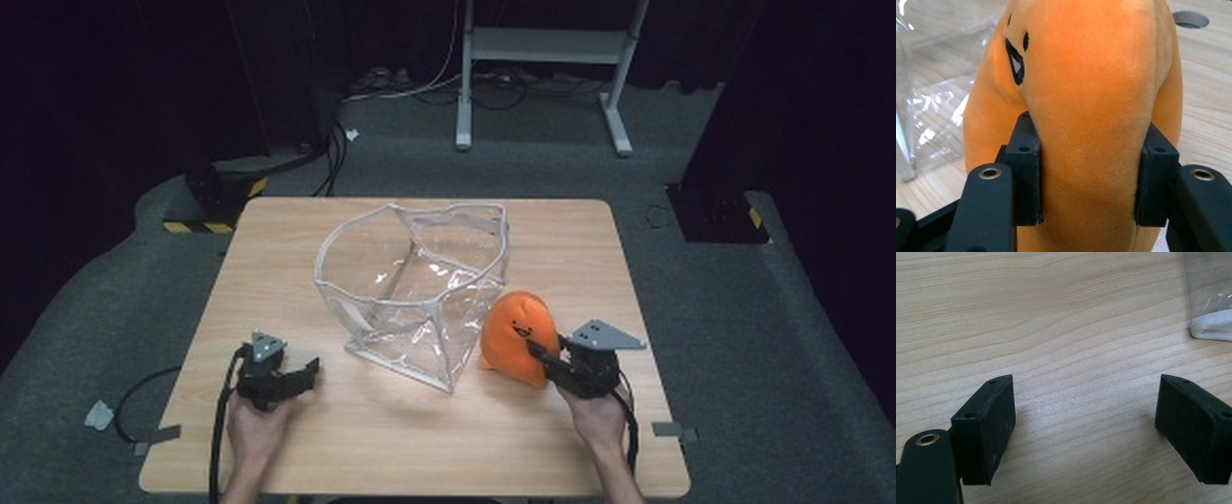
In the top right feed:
| depth of the toy at 1088,91 (cm) | 7 |
| depth margin the surface at 896,126 over the surface at 1057,94 (cm) | 17 |
| the surface at 932,4 camera range (cm) | 42 |
